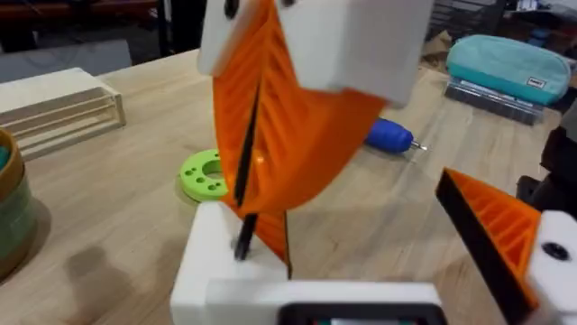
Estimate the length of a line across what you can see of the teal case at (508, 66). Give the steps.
Actual span ≈ 12.4 cm
Opposite edges: (501, 91), (517, 41)
Apparent span = √((517 - 501)² + (91 - 41)²) = 52 px
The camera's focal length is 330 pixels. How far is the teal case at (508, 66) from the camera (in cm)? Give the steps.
Depth = focal length · actual span / apparent span = 330 · 12.4 / 52 = 78.7 cm
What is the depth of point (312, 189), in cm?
12.9
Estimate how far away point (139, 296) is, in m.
0.287
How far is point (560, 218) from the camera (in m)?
0.099
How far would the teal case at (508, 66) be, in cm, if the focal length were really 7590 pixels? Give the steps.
Depth = focal length · actual span / apparent span = 7590 · 12.4 / 52 = 1809.9 cm
